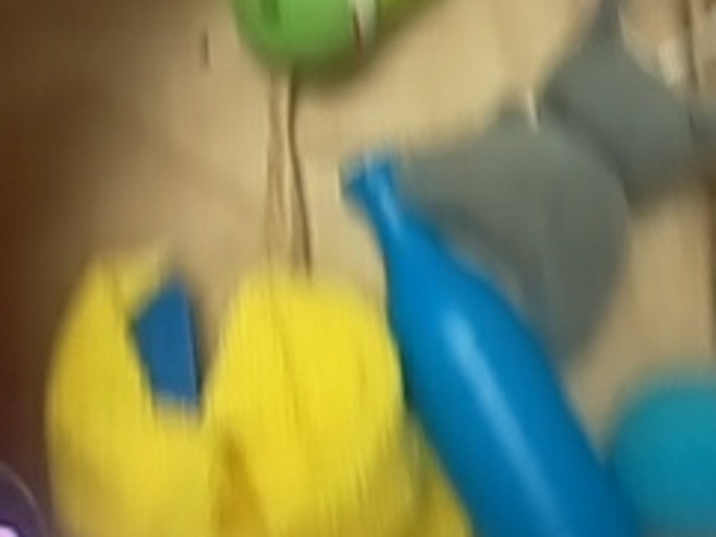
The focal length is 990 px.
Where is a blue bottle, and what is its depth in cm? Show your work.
Pixel: (533, 482)
Edges: (418, 418), (545, 354)
Size in the image = sqrt((545 - 418)^2 + (418 - 354)^2) = 142 px
Actual size ≈ 3.2 cm
Distance from the camera = focal length * actual size / size in the image = 990 * 3.2 / 142 = 22.3 cm
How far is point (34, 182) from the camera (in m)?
0.251
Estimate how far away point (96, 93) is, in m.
0.254
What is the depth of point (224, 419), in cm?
21.3
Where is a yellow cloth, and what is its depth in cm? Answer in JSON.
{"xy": [289, 511], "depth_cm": 19.8}
